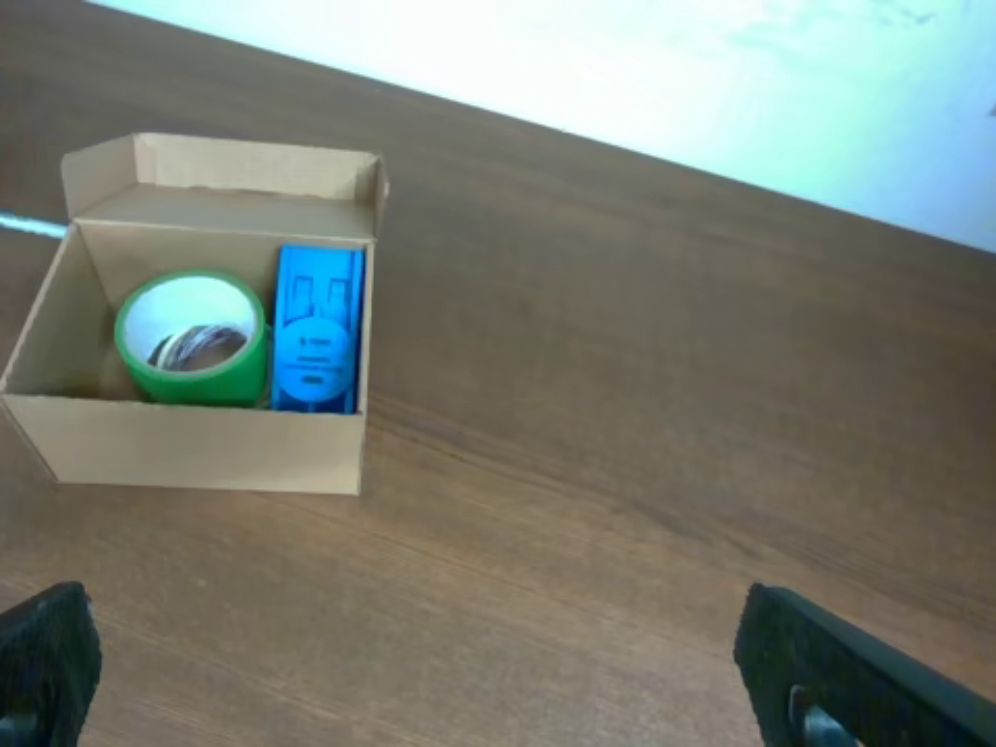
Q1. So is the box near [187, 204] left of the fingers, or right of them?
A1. In this image, the box near [187, 204] sits on the gripper's left.

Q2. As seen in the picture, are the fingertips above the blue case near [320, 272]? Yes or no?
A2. No.

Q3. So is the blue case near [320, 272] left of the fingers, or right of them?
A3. In this image, the blue case near [320, 272] sits on the gripper's left.

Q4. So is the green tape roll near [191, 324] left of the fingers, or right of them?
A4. In this image, the green tape roll near [191, 324] sits on the gripper's left.

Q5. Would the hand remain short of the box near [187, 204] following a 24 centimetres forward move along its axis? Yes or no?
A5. yes

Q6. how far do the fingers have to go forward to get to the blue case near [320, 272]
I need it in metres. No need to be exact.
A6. The forward offset of the blue case near [320, 272] from the gripper's fingertips along the approach axis is 0.35 metres.

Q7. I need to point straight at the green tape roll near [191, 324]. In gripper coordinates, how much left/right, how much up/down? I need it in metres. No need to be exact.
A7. The alignment correction needed for the green tape roll near [191, 324] in the end effector's frame is 0.16 metres left and 0.09 metres down.

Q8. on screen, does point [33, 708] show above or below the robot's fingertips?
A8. Point [33, 708] appears below the robot's fingertips in the picture.

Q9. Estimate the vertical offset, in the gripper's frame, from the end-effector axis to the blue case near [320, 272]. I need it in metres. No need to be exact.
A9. For the arm to point straight at the blue case near [320, 272], its up/down shift in gripper coordinates is 0.05 metres down.

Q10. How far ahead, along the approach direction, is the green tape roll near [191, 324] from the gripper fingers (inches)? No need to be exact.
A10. The axial distance from the jaws to the green tape roll near [191, 324] is 14 inches.

